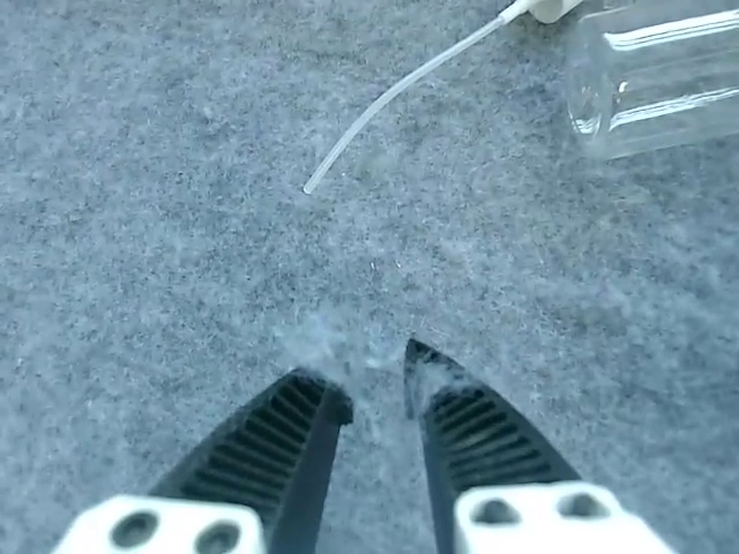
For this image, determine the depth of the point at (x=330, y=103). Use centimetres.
Roughly 20.1 centimetres.
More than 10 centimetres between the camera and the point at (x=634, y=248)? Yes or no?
Yes.
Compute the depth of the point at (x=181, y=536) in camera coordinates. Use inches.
Roughly 2.8 inches.
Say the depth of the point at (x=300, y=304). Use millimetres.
Roughly 178 millimetres.
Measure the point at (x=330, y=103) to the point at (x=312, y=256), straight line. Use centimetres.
Roughly 6.3 centimetres.
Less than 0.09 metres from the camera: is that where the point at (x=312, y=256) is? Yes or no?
No.
